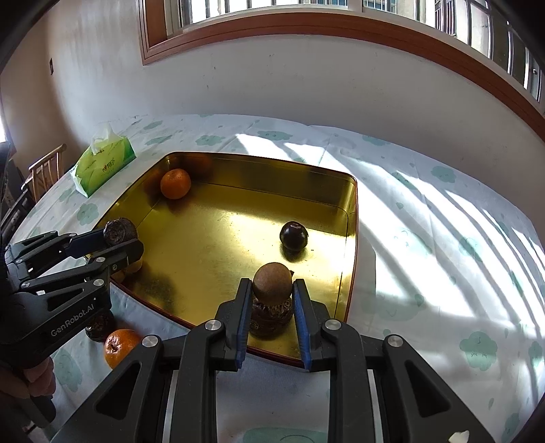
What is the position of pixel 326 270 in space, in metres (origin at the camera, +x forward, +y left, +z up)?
(0.183, -0.050, -0.035)

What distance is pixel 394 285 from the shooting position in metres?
0.168

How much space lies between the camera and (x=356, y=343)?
0.209 feet

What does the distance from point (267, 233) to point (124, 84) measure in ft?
3.562

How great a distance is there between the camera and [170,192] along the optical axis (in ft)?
0.782

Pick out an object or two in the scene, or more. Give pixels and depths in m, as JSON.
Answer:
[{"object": "tissue box", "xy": [103, 163], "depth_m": 0.283}]

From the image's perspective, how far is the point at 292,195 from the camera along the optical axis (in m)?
0.241

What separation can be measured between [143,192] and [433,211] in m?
0.386

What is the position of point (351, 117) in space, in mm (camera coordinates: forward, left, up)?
(458, -207, 295)

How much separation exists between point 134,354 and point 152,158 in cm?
38.7

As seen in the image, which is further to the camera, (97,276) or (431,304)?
(431,304)

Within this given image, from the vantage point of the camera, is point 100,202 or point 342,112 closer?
point 100,202

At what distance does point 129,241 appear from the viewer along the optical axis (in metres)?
0.142

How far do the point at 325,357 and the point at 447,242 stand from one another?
0.244 m

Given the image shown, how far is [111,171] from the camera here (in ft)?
0.997

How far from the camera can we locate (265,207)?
237 millimetres

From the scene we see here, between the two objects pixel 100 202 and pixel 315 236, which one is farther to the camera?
pixel 100 202

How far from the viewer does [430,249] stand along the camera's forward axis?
0.191 meters
